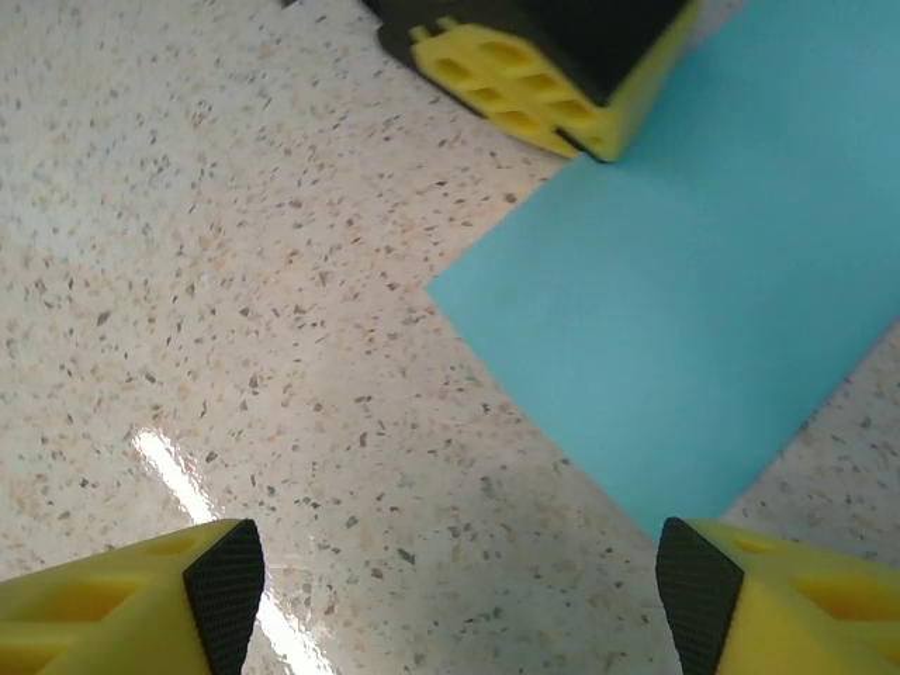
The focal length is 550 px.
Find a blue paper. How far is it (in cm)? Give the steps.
Location: (679, 296)
Opposite edges: (644, 129), (851, 367)
Size in pixels = √((851 - 644)² + (367 - 129)²) = 315 px
Actual size ≈ 9.2 cm
Distance from the camera = focal length × actual size / size in pixels = 550 × 9.2 / 315 = 16.1 cm
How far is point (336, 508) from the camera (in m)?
0.154
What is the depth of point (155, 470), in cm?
16.3
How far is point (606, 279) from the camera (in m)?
0.163
